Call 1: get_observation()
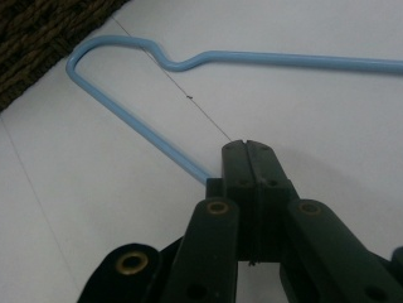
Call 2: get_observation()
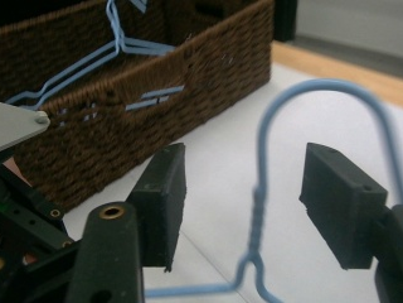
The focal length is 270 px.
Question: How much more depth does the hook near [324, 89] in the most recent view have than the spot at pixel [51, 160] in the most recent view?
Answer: 100 mm

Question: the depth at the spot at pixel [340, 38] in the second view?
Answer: 1625 mm

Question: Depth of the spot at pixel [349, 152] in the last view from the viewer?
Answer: 291 mm

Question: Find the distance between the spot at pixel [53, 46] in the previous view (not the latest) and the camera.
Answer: 164 mm

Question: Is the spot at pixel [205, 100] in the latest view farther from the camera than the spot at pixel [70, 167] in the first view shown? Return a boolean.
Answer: true

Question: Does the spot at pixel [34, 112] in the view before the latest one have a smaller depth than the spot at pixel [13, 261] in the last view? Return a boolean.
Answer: false

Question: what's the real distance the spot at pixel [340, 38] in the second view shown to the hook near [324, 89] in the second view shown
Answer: 1563 mm

